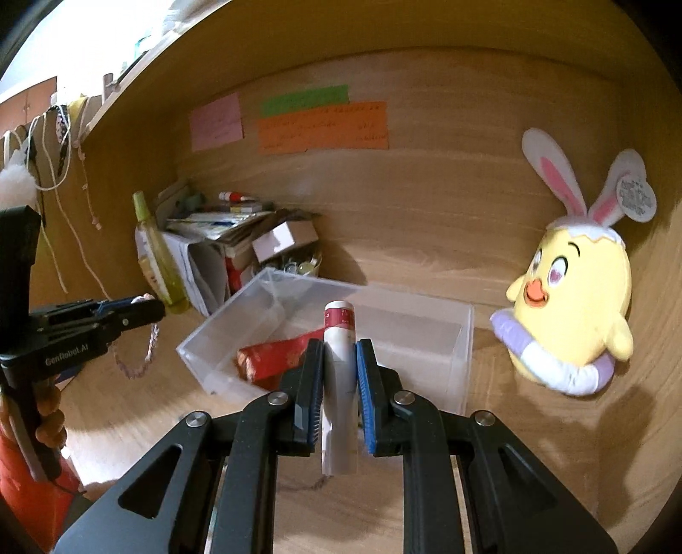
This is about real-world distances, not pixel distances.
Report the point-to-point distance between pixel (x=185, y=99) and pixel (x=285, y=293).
0.397 meters

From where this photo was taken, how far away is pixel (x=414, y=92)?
0.242 meters

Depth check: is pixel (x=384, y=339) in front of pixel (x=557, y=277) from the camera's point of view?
no

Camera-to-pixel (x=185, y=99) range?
0.327 meters

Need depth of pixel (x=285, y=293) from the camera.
0.346 meters

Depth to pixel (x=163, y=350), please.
0.330 meters

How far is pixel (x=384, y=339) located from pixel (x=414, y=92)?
0.306 meters

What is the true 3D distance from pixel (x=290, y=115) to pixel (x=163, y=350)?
0.396 meters

